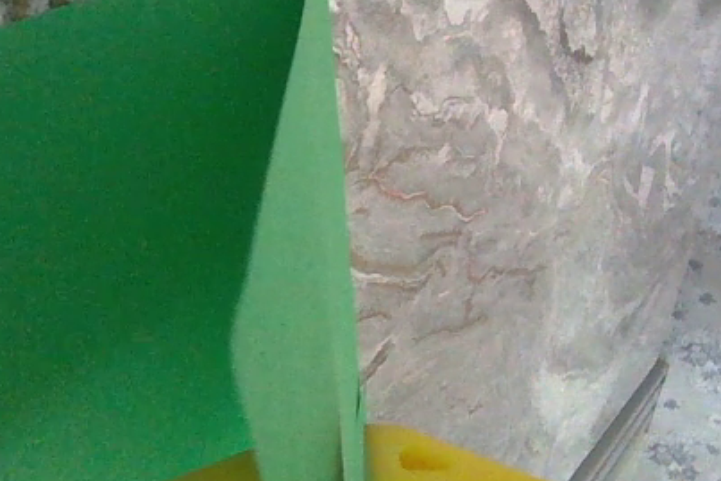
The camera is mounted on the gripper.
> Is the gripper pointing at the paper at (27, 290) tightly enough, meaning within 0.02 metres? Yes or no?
no
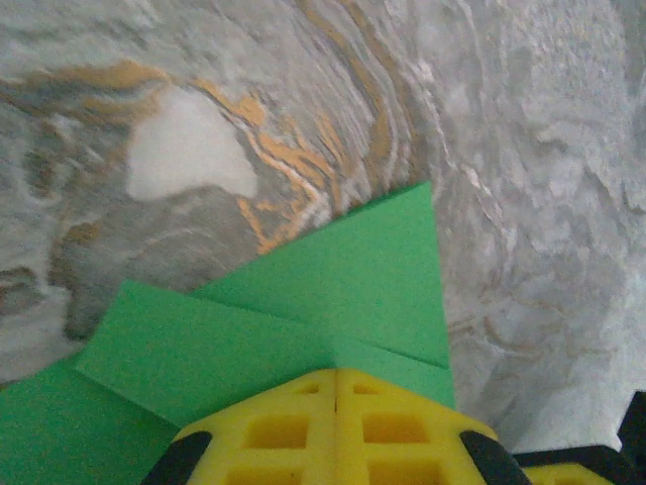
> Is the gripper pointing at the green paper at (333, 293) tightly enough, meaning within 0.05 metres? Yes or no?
yes
